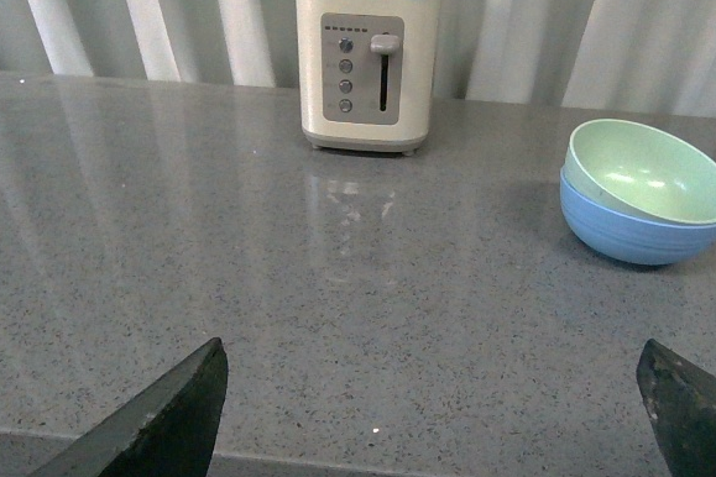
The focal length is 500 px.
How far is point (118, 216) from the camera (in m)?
0.440
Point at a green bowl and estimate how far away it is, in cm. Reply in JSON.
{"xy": [638, 171], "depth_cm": 45.0}
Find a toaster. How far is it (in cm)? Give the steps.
Location: (366, 20)
Edges: (299, 53), (432, 64)
Span in pixels = √((432 - 299)² + (64 - 53)²) = 133 px
Physical span ≈ 14.0 cm
Distance from the camera = focal length · physical span / span in pixels = 500 · 14.0 / 133 = 52.6 cm
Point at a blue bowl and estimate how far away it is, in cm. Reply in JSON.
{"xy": [627, 239], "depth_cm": 36.8}
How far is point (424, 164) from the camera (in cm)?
56.5
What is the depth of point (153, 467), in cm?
7.3
